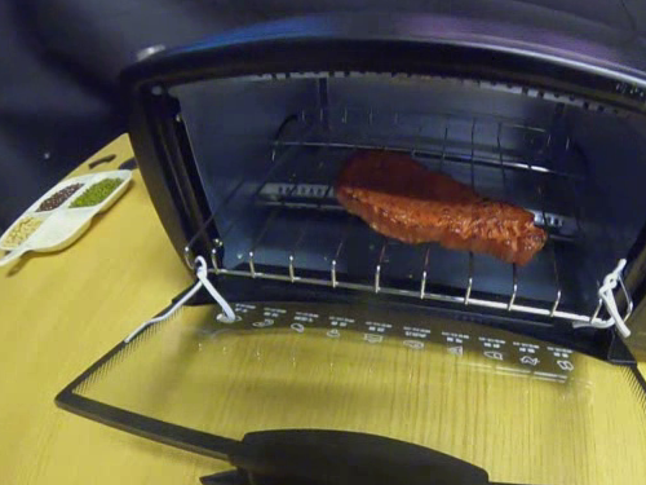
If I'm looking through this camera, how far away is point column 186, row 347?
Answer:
Approx. 9.9 inches
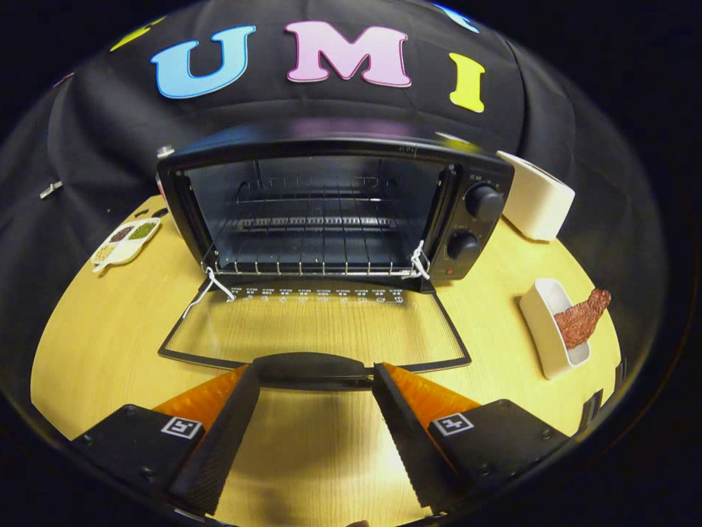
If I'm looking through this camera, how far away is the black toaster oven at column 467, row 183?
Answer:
Approx. 7.3 inches
